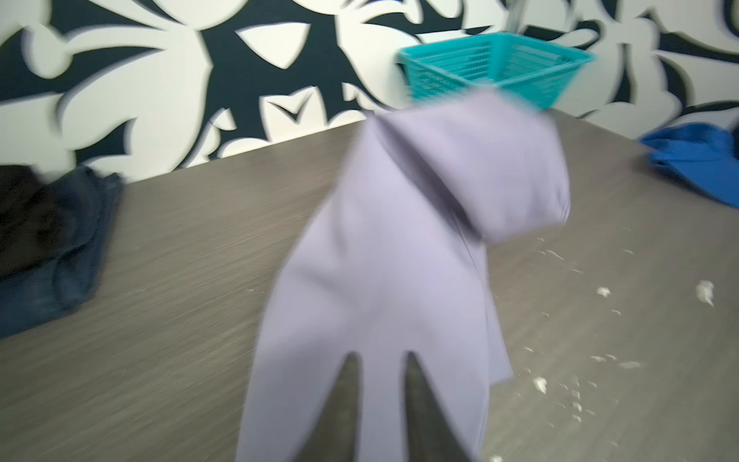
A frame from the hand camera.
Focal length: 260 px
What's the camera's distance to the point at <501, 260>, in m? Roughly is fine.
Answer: About 0.32 m.
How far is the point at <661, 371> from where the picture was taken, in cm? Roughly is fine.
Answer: Close to 23 cm.
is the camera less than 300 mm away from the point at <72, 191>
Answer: No.
